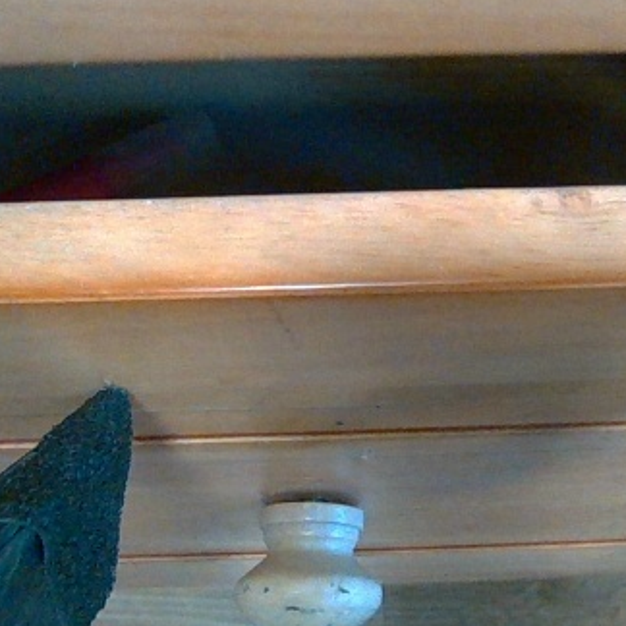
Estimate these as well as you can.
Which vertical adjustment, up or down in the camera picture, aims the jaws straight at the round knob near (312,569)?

down

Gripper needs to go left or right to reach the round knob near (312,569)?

left

